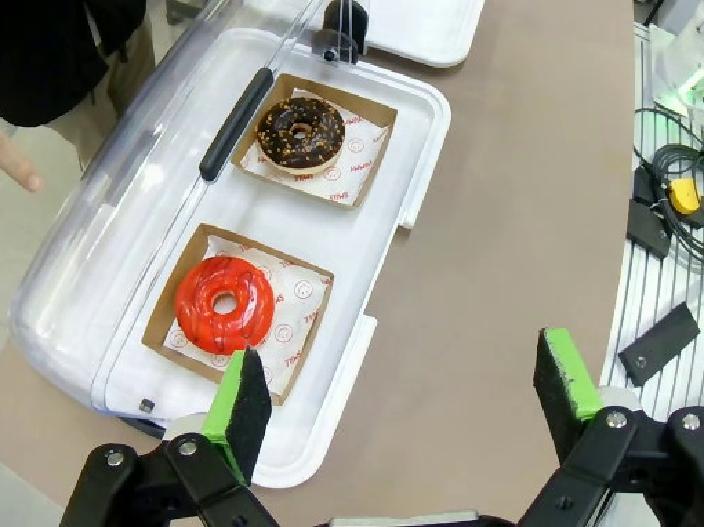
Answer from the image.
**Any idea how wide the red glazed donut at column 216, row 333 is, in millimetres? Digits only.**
90

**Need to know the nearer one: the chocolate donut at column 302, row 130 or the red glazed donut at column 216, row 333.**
red glazed donut

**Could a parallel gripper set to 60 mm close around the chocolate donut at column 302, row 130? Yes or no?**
No.

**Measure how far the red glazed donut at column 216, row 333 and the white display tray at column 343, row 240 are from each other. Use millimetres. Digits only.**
159

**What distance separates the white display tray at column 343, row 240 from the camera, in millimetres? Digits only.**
505

